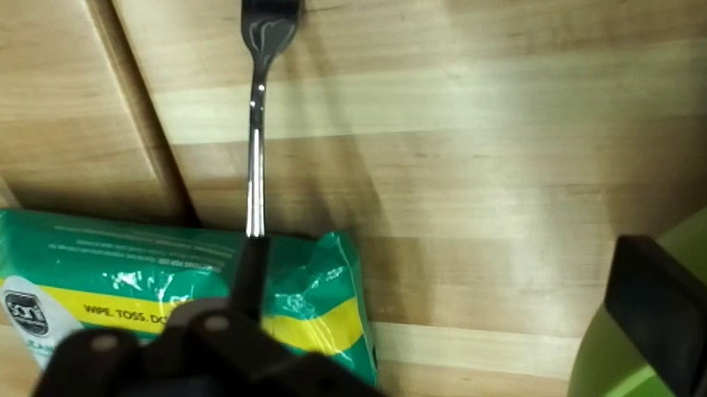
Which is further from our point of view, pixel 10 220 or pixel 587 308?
pixel 10 220

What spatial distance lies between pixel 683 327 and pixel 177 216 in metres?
0.254

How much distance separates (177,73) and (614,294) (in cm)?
20.1

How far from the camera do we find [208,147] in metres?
0.296

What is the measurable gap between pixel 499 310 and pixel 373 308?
62 millimetres

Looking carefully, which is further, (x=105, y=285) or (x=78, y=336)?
(x=105, y=285)

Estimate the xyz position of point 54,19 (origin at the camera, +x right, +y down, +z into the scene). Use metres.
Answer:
(-0.136, -0.082, 0.284)

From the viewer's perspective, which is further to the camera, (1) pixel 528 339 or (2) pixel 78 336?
(1) pixel 528 339

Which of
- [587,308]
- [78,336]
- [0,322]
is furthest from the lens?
[0,322]

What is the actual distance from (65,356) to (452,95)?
175mm

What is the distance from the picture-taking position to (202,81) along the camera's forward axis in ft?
0.907

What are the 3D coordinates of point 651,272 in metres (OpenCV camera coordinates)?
(0.068, 0.017, 0.148)

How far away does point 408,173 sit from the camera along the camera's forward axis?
0.267m

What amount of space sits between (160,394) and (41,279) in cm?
25.0

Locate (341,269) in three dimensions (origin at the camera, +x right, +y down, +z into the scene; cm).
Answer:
(-0.5, 3.0, 26.4)

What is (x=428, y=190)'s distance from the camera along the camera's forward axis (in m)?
0.268

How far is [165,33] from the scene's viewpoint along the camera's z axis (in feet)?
0.883

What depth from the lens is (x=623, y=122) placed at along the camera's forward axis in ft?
0.742

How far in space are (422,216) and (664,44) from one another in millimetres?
114

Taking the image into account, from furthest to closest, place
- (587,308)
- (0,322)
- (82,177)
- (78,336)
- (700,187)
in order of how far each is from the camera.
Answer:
(0,322), (82,177), (587,308), (700,187), (78,336)

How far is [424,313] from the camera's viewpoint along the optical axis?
306 mm

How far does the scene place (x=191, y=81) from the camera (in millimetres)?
278

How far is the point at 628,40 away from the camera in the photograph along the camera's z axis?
211mm
